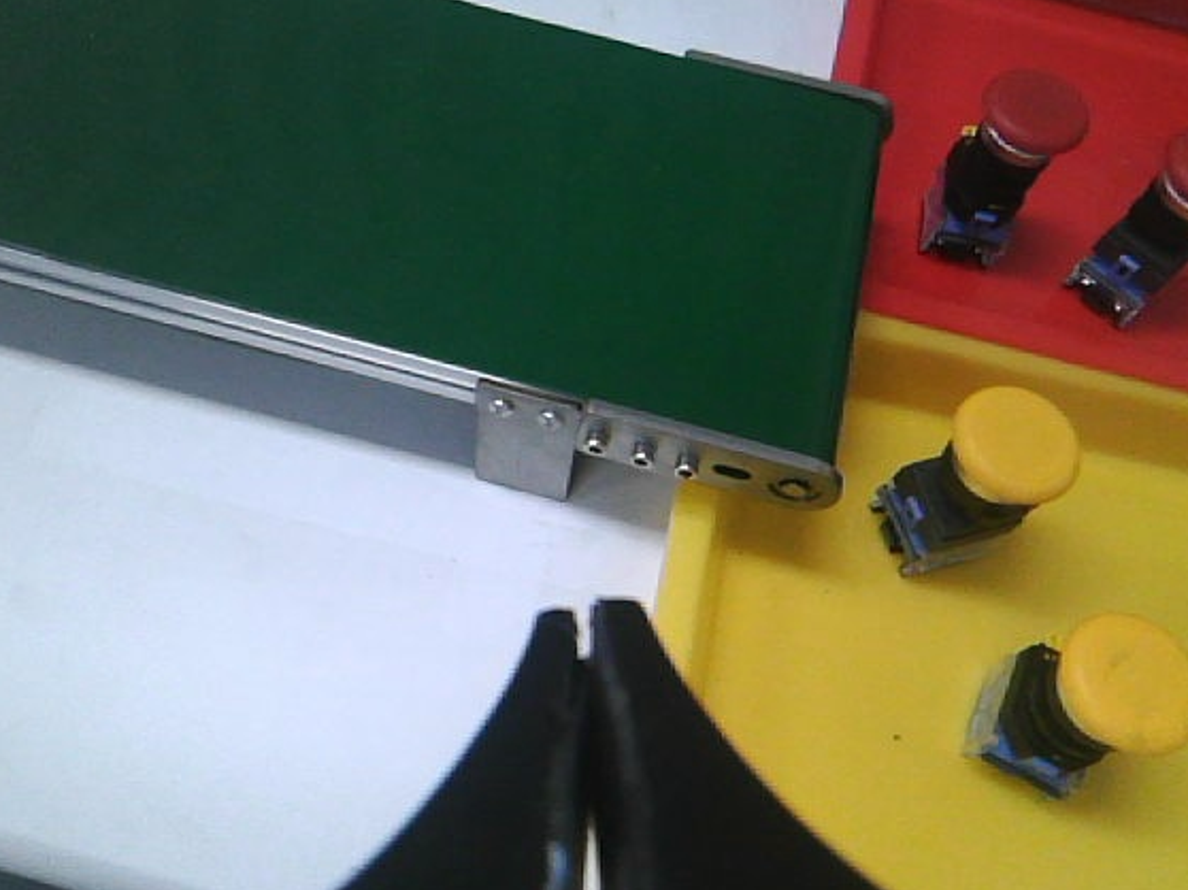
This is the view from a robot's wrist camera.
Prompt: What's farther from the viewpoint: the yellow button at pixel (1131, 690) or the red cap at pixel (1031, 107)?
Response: red cap

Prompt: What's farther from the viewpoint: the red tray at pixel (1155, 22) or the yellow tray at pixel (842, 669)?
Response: red tray

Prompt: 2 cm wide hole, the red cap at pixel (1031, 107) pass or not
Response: No.

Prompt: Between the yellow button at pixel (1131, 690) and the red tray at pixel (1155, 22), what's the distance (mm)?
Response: 376

